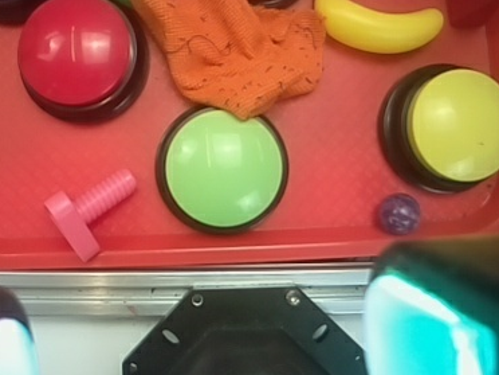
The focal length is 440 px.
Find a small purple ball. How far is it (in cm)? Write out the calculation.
Location: (396, 217)
Endpoints: (376, 215), (420, 215)
Size in pixels = 420 − 376 = 44 px
Actual size ≈ 2.8 cm
Distance from the camera = focal length × actual size / size in pixels = 440 × 2.8 / 44 = 28.0 cm
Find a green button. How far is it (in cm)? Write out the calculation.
Location: (222, 167)
Endpoints: (157, 159), (285, 184)
Size in pixels = √((285 − 157)² + (184 − 159)²) = 130 px
Actual size ≈ 8.0 cm
Distance from the camera = focal length × actual size / size in pixels = 440 × 8.0 / 130 = 27.1 cm
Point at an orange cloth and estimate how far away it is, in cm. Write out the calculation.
Location: (232, 50)
Endpoints: (132, 5), (318, 84)
Size in pixels = √((318 − 132)² + (84 − 5)²) = 202 px
Actual size ≈ 12.9 cm
Distance from the camera = focal length × actual size / size in pixels = 440 × 12.9 / 202 = 28.1 cm
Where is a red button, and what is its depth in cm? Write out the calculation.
Location: (78, 53)
Endpoints: (18, 52), (136, 52)
Size in pixels = 136 − 18 = 118 px
Actual size ≈ 7.3 cm
Distance from the camera = focal length × actual size / size in pixels = 440 × 7.3 / 118 = 27.2 cm
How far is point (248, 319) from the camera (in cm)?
26.5
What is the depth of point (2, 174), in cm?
29.4
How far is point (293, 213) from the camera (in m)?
0.295
